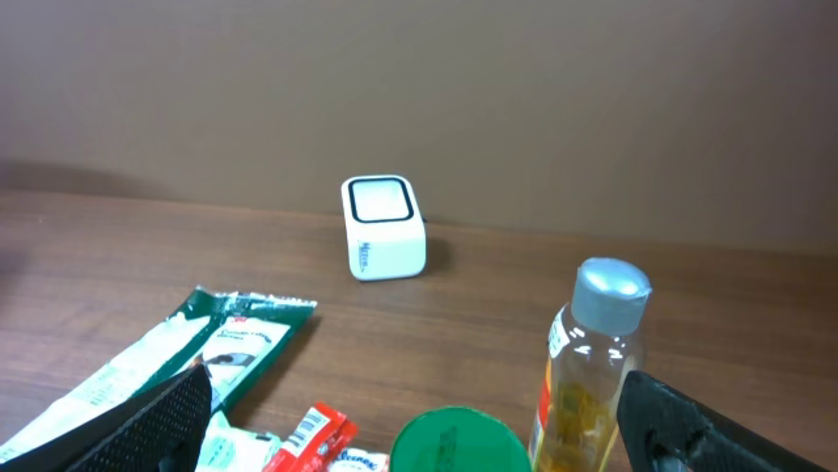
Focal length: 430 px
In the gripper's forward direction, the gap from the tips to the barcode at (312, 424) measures 116 millimeters.
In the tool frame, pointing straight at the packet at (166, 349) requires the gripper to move down.
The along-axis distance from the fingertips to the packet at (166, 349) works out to 215 millimeters.
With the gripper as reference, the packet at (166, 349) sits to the left.
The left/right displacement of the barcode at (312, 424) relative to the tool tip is 64 millimeters left.
